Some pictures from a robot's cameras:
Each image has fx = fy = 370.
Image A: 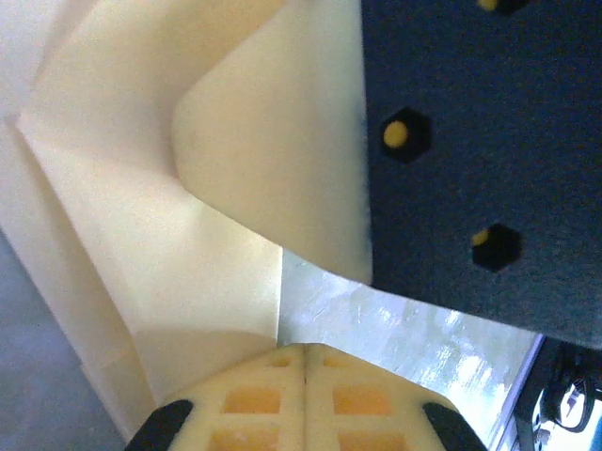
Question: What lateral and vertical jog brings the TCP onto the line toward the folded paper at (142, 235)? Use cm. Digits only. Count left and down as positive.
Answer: 2.9, -3.9

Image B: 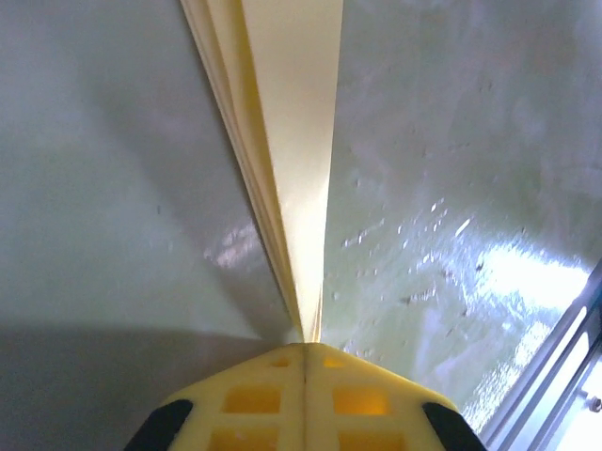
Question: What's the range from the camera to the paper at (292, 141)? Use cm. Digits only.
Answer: 8.4

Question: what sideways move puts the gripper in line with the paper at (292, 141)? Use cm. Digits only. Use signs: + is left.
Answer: 0.3

